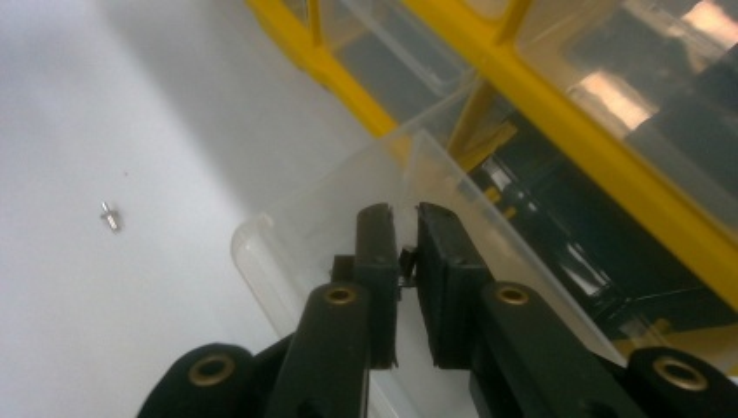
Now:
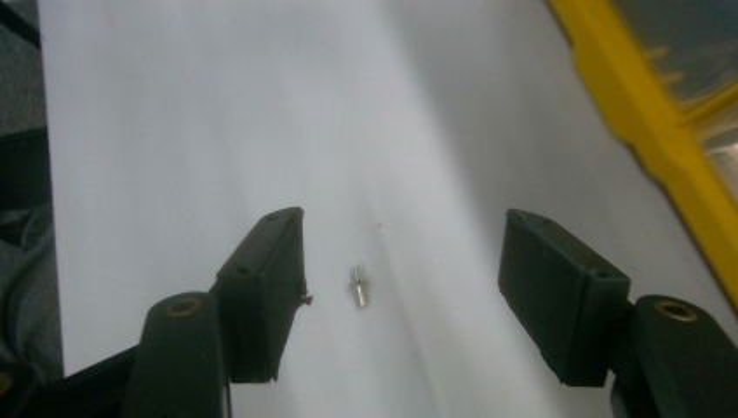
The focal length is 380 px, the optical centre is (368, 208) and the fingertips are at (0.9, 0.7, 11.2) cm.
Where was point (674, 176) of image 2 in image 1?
[324, 79]
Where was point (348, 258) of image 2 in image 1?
[101, 200]
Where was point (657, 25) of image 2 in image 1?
out of view
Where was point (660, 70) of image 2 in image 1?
[289, 3]
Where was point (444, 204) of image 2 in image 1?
[175, 148]
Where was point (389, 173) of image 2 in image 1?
[130, 137]
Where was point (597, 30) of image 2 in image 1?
out of view
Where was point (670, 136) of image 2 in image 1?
[310, 53]
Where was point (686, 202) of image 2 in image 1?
[339, 94]
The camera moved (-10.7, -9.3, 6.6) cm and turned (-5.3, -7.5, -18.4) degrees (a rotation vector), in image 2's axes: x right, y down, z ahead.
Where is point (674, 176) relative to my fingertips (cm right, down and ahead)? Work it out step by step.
Same point in image 1: (324, 79)
Lens distortion: small
Corrected for the turn = (324, 79) rotated by (5.3, 7.5, 18.4) degrees = (423, 39)
Shift in x = 423 - 674 = -251 px
Pixels from centre = 423 - 368 = 55 px
Depth = (focal length * move right - pixels from centre * move ahead) / shift = (380 * (-10.7) - 55 * 6.6) / (-251) = (-4066 - 363) / (-251) = -4429 / (-251) = 17.6 cm
Right of the camera = (x - centre x) * depth / focal length = (674 - 368) * 17.6 / 380 = 14.2 cm
Down from the camera = (y - centre y) * depth / focal length = (176 - 208) * 17.6 / 380 = -1.5 cm
From the fingertips = (right, down, depth) - fingertips = (14.2, -1.5, 17.6) - (0.9, 0.7, 11.2) = (13.3, -2.2, 6.4) cm
Would closing now pinch that exact spot? no
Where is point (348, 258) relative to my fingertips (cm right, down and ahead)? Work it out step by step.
Same point in image 1: (101, 200)
Lens distortion: small
Corrected for the turn = (101, 200) rotated by (5.3, 7.5, 18.4) degrees = (185, 96)
Shift in x = 185 - 348 = -163 px
Pixels from centre = 185 - 368 = -183 px
Depth = (focal length * move right - pixels from centre * move ahead) / shift = (380 * (-10.7) - (-183) * 6.6) / (-163) = (-4066 - (-1207.8)) / (-163) = -2858.2 / (-163) = 17.5 cm
Right of the camera = (x - centre x) * depth / focal length = (348 - 368) * 17.5 / 380 = -0.9 cm
Down from the camera = (y - centre y) * depth / focal length = (258 - 208) * 17.5 / 380 = 2.3 cm
From the fingertips = (right, down, depth) - fingertips = (-0.9, 2.3, 17.5) - (0.9, 0.7, 11.2) = (-1.8, 1.6, 6.3) cm
Would closing now pinch that exact spot? no
